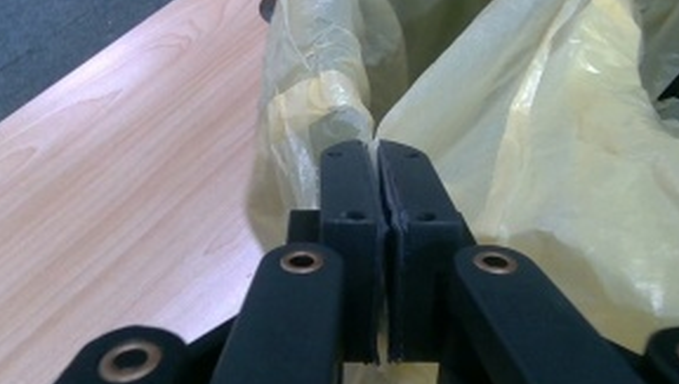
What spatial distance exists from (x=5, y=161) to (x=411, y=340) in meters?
0.433

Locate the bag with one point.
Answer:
(548, 130)

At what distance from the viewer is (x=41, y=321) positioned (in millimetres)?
363

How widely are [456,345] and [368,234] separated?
0.074ft

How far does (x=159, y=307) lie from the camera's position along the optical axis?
1.226ft

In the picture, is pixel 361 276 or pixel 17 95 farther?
pixel 17 95

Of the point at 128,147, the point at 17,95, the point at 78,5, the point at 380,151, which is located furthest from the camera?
the point at 78,5

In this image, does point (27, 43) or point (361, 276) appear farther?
point (27, 43)

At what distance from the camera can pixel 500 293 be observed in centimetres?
7.1

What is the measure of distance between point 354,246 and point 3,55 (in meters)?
1.433

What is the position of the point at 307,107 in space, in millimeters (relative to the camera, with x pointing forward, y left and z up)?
(146, 9, 24)

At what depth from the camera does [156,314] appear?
1.218ft

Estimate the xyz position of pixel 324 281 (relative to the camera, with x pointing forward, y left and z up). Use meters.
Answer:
(0.073, 0.002, -0.013)

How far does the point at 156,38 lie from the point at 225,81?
0.081 meters

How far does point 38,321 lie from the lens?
36.3 centimetres

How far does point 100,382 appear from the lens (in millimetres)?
57

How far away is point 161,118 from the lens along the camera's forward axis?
442mm

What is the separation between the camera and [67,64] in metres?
1.227
